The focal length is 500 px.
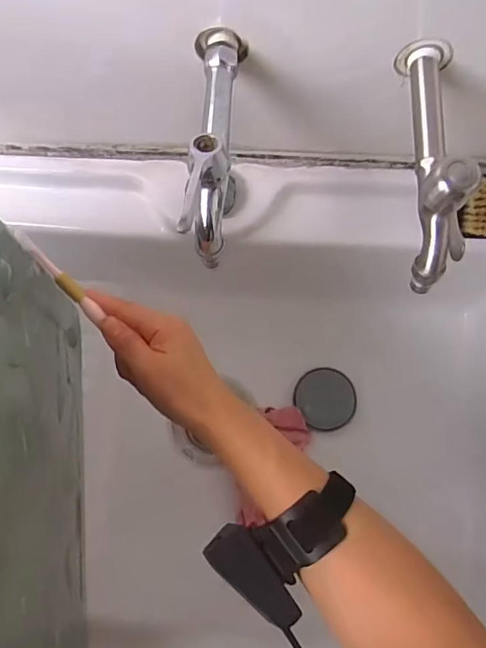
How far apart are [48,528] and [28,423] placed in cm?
9.1

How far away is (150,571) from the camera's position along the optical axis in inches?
23.31

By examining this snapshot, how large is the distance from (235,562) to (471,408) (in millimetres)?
445

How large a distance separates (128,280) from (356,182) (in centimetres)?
30.0

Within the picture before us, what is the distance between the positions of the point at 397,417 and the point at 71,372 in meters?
0.430

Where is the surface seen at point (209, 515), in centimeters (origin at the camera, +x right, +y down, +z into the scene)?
(-4.1, 23.3, 61.1)

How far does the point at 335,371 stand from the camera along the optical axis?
2.214ft

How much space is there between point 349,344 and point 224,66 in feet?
1.332

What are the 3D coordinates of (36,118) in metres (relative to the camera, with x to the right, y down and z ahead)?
(-0.259, -0.257, 0.619)

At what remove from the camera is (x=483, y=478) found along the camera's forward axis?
1.969ft

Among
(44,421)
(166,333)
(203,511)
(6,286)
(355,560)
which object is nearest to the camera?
(6,286)

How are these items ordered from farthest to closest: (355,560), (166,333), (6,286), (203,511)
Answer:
1. (203,511)
2. (166,333)
3. (355,560)
4. (6,286)

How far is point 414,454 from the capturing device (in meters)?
0.666

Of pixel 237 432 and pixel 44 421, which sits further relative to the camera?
pixel 44 421

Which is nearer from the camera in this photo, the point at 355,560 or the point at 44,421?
the point at 355,560

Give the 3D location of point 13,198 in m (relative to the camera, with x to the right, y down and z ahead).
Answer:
(-0.256, -0.140, 0.552)

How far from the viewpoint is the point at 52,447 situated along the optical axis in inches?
17.20

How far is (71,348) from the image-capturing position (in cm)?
46.5

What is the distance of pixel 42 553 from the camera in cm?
41.7

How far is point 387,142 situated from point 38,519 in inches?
18.47

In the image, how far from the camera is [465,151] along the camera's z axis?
51.8 cm

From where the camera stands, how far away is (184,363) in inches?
13.78
